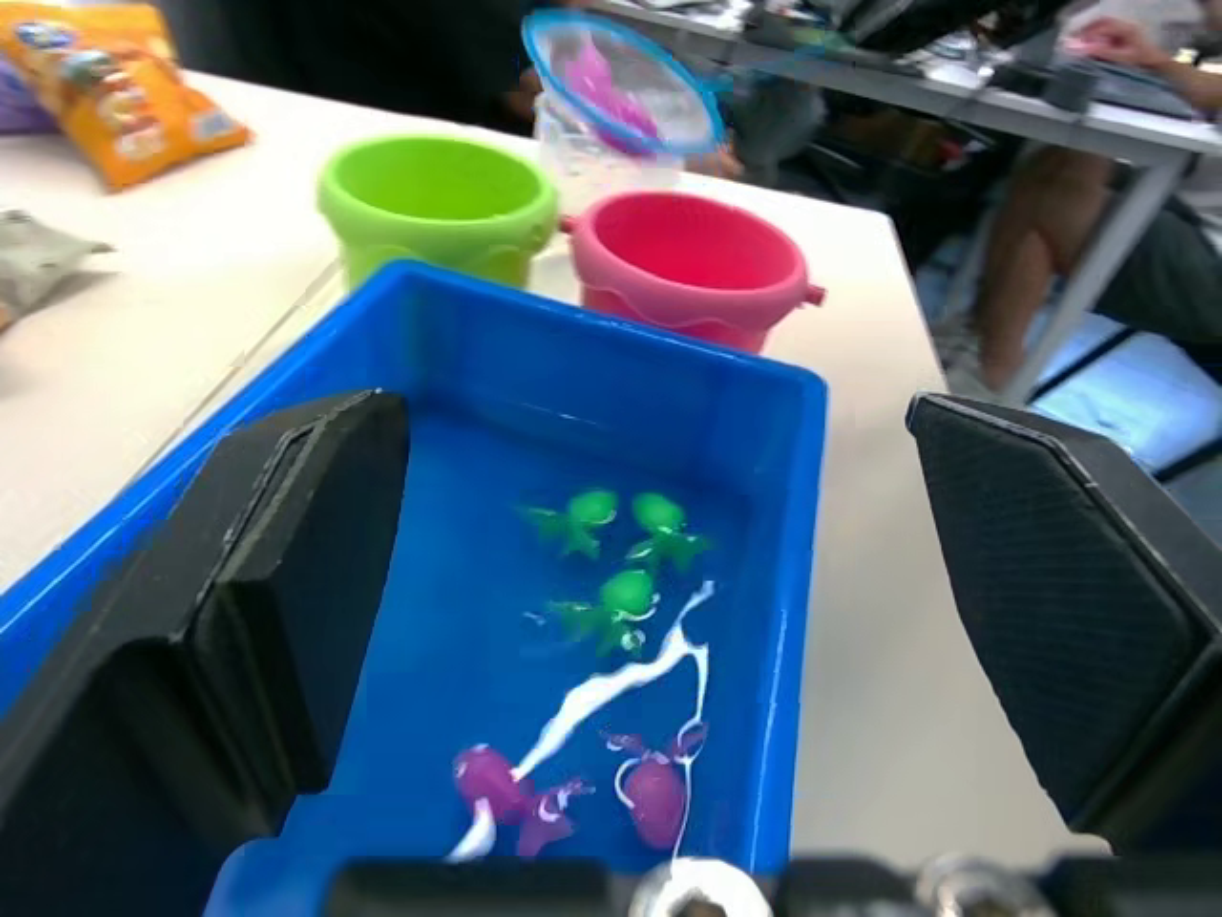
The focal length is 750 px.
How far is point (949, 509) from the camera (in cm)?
9.1
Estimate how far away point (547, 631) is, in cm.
27.3
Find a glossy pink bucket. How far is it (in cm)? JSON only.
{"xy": [694, 266], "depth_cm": 41.8}
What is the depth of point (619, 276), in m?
0.337
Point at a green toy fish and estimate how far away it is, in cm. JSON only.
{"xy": [592, 511], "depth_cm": 31.6}
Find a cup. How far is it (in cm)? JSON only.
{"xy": [447, 201], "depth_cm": 42.5}
